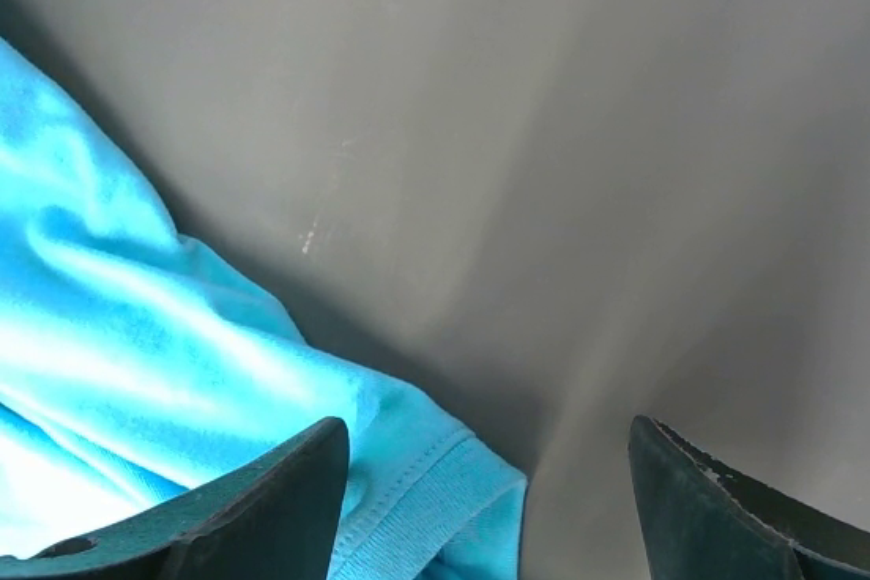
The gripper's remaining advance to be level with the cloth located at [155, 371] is 0.016 metres.
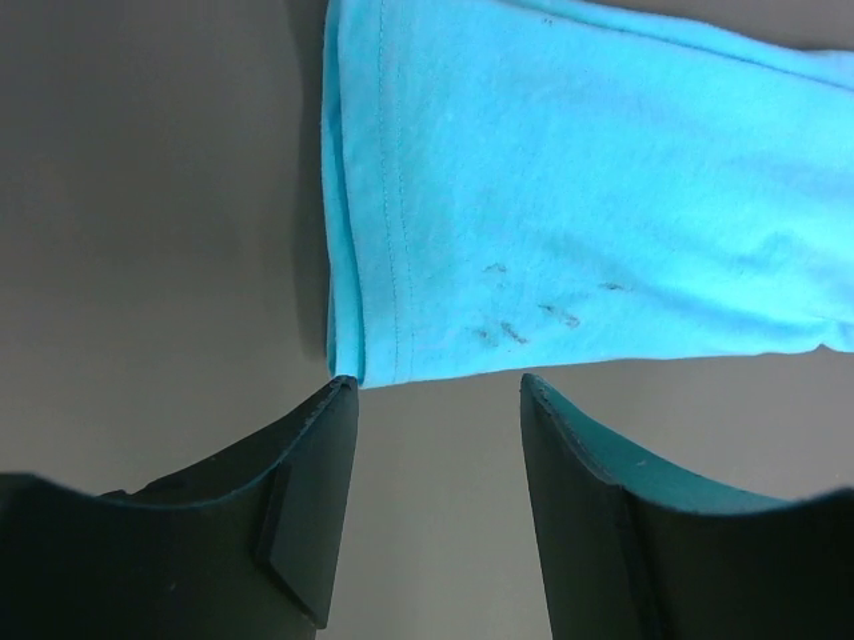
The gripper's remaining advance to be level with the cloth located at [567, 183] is 0.084 metres.
